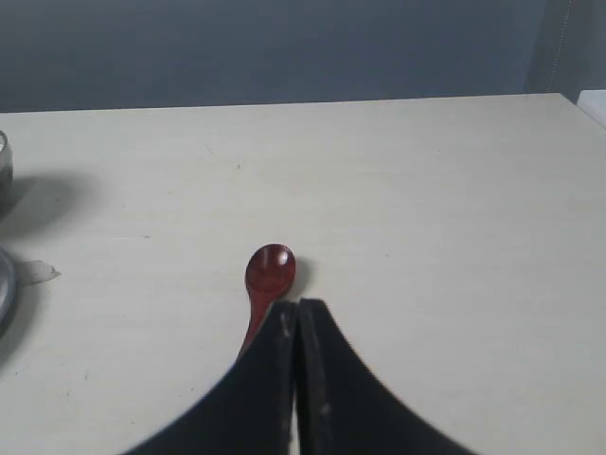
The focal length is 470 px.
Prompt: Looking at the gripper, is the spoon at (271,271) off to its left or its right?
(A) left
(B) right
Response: (A) left

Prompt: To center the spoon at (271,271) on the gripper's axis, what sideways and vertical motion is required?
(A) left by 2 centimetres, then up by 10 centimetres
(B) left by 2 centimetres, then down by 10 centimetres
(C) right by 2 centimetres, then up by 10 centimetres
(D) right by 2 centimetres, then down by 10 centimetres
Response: (B) left by 2 centimetres, then down by 10 centimetres

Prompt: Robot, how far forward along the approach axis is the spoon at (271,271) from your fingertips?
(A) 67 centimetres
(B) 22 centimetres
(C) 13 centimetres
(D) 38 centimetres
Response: (B) 22 centimetres

